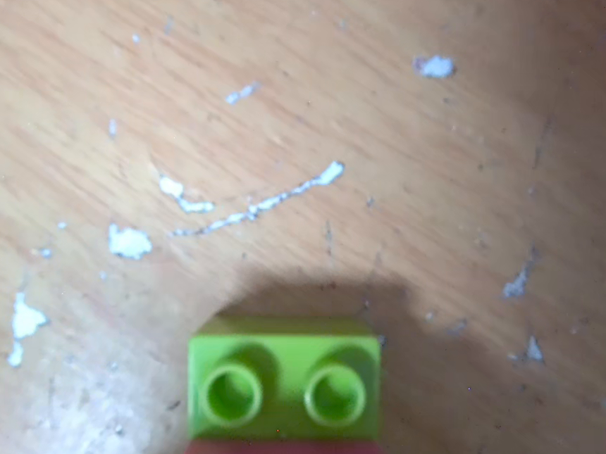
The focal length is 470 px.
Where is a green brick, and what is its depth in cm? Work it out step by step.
Location: (284, 378)
Endpoints: (189, 377), (379, 379)
Span in pixels = √((379 − 189)² + (379 − 377)²) = 190 px
Real span ≈ 3.3 cm
Depth = focal length × real span / span in pixels = 470 × 3.3 / 190 = 8.2 cm
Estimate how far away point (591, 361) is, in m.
0.098
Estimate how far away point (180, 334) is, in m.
0.097
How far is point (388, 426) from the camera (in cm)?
9.8
